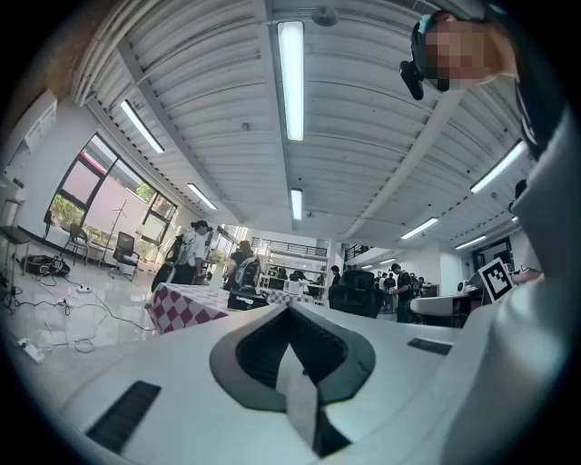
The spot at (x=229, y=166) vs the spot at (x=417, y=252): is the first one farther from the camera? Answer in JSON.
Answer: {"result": false}
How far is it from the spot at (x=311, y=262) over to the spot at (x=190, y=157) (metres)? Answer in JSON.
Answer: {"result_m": 4.26}
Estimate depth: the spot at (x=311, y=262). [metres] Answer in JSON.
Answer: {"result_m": 4.34}
